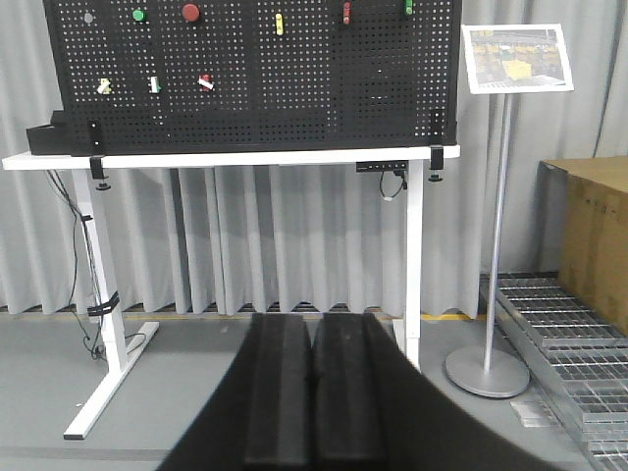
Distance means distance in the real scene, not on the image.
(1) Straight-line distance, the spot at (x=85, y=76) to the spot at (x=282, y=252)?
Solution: 3.5 ft
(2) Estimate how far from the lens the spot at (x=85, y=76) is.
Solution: 4.0 ft
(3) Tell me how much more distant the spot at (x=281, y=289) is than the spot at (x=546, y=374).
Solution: 1.9 ft
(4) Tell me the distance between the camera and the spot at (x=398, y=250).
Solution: 6.6 ft
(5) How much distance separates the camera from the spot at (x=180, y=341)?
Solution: 6.5 ft
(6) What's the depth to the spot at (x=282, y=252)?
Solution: 6.7 ft
